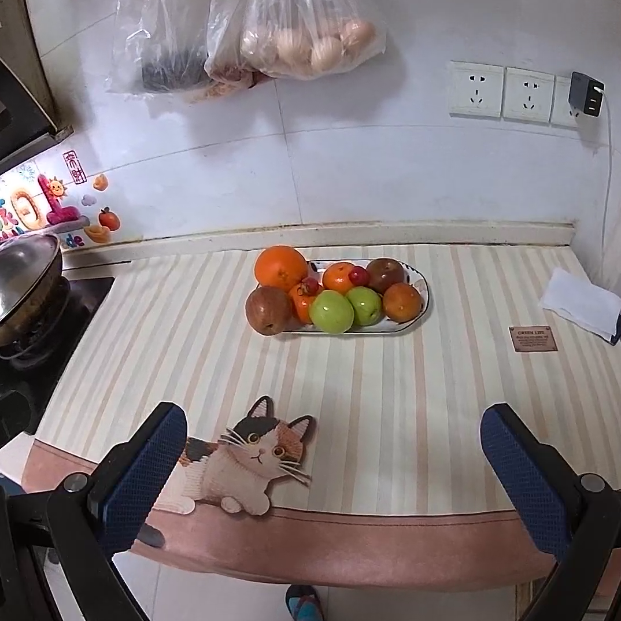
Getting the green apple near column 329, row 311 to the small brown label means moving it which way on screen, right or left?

Right

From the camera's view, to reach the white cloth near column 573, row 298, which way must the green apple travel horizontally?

Right

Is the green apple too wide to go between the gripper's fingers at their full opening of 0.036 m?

Yes

